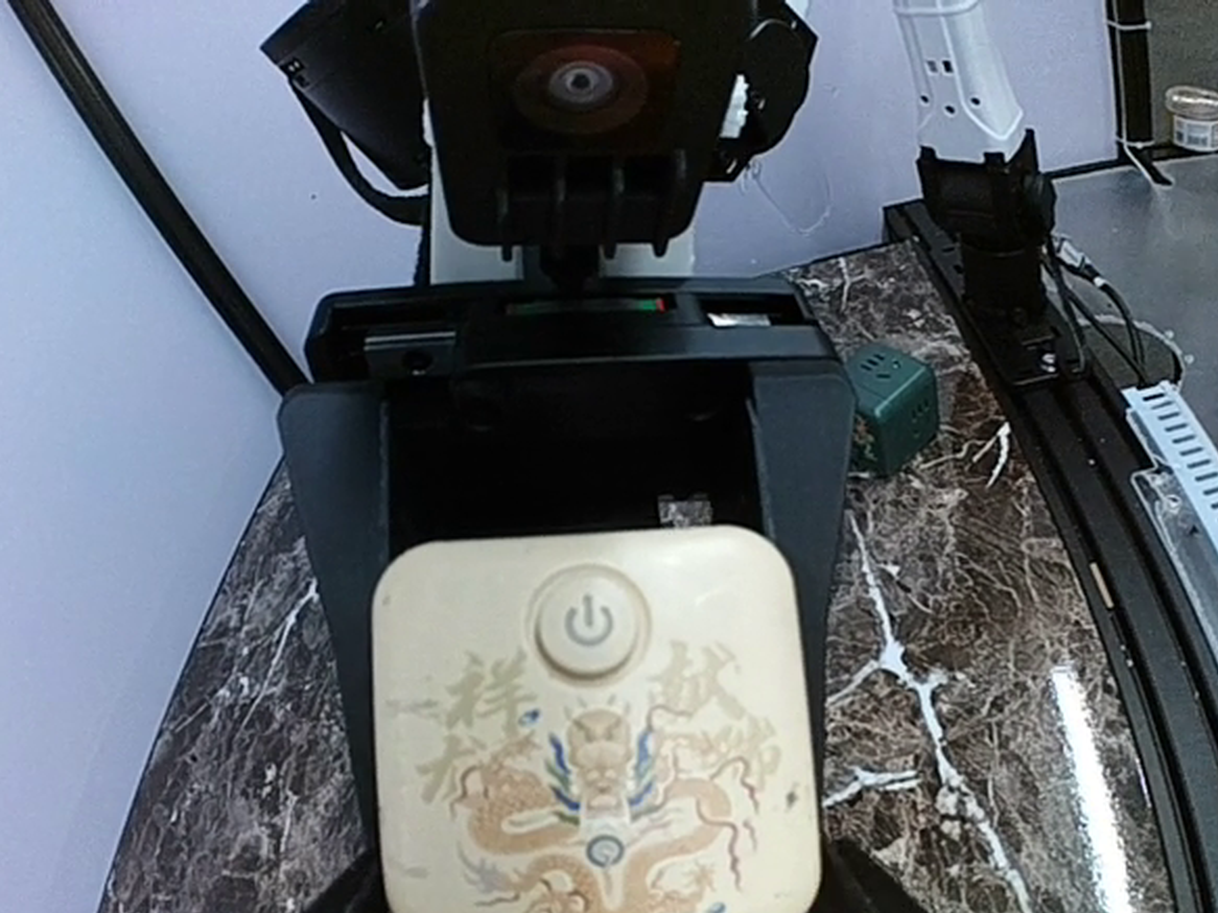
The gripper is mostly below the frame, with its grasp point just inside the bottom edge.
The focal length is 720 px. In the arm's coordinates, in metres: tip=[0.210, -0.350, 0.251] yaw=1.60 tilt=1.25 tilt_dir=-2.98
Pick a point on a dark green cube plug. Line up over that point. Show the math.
Dark green cube plug: pixel (895, 385)
Going straight down, the gripper lands at: (610, 884)
Error right in the image ≈ 0.117 m
Error up in the image ≈ 0.306 m
Image right, in the arm's axes = (cos(yaw), sin(yaw)) = (cos(1.60), sin(1.60)) = (-0.029, 1.000)
Image up, in the arm's axes = (-sin(yaw), cos(yaw)) = (-1.000, -0.029)
Move = error right × image right + error up × image up = 0.117 × (-0.029, 1.000) + 0.306 × (-1.000, -0.029) = (-0.309, 0.108) m
Goal = tip + move = (0.210, -0.350) + (-0.309, 0.108) = (-0.099, -0.242) m
Length of the move = √((-0.309)² + 0.108²) = 0.327 m
Lined up to begin with (within 0.02 m)? 0.327 ≥ 0.02, so no
